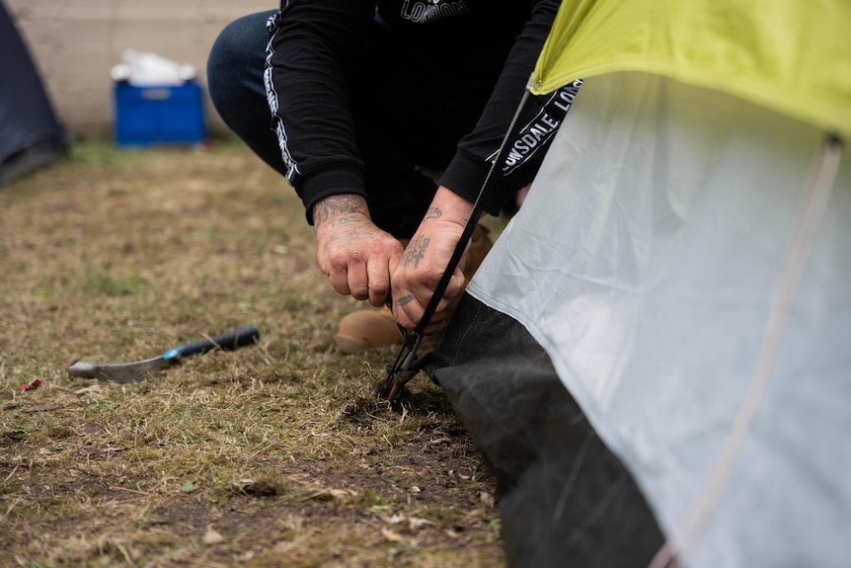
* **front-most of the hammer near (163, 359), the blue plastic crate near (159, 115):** The hammer.
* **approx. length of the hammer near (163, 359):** 1 foot.
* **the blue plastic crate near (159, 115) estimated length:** 1 foot.
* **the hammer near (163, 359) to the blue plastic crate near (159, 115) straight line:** 9 feet.
